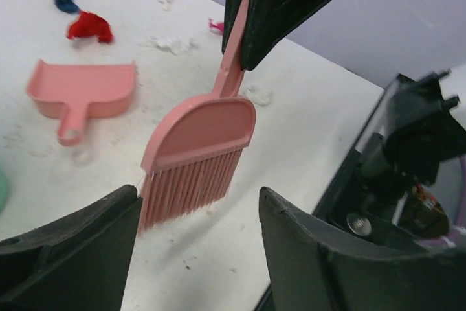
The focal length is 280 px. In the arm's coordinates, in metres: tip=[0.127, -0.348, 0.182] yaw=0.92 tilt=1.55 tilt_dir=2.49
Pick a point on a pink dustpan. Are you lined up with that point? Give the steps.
Pink dustpan: pixel (77, 92)
Spot straight below the gripper: (176, 278)
Gap right in the image ≈ -0.167 m
Gap up in the image ≈ 0.250 m
Image right, in the arm's axes = (cos(yaw), sin(yaw)) = (cos(0.92), sin(0.92)) = (0.606, 0.796)
Image up, in the arm's axes = (-sin(yaw), cos(yaw)) = (-0.796, 0.606)
Move = gap right × image right + gap up × image up = -0.167 × (0.606, 0.796) + 0.250 × (-0.796, 0.606) = (-0.300, 0.019) m
Target = tip + move = (0.127, -0.348) + (-0.300, 0.019) = (-0.173, -0.329) m
Distance to move = √((-0.300)² + 0.019²) = 0.301 m
Lined up (within 0.02 m)? 0.301 ≥ 0.02, so no
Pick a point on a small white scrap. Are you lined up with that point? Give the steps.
Small white scrap: pixel (178, 45)
Spot straight below the gripper: (176, 278)
Gap right in the image ≈ -0.029 m
Gap up in the image ≈ 0.400 m
Image right, in the arm's axes = (cos(yaw), sin(yaw)) = (cos(0.92), sin(0.92)) = (0.606, 0.796)
Image up, in the arm's axes = (-sin(yaw), cos(yaw)) = (-0.796, 0.606)
Move = gap right × image right + gap up × image up = -0.029 × (0.606, 0.796) + 0.400 × (-0.796, 0.606) = (-0.336, 0.219) m
Target = tip + move = (0.127, -0.348) + (-0.336, 0.219) = (-0.209, -0.129) m
Distance to move = √((-0.336)² + 0.219²) = 0.401 m
Lined up (within 0.02 m)? 0.401 ≥ 0.02, so no
